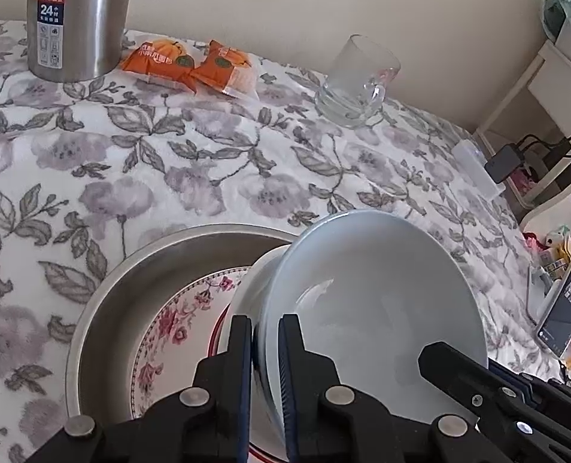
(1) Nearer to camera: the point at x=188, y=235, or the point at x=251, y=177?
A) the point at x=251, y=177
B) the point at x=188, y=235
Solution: B)
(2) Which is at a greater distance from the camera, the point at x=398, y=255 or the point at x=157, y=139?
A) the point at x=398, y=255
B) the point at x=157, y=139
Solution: B)
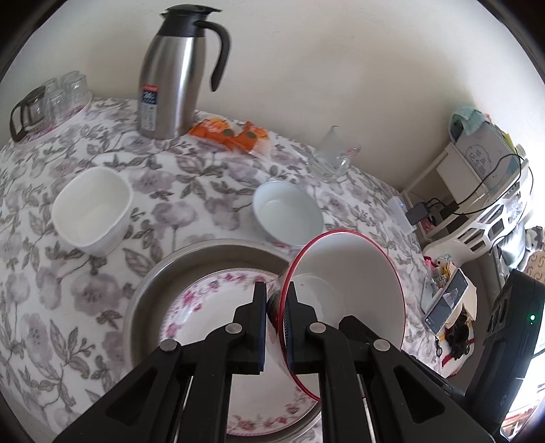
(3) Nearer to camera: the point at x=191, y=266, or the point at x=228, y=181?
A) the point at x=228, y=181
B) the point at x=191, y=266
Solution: B)
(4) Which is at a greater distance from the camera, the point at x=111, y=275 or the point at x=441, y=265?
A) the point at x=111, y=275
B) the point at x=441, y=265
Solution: B)
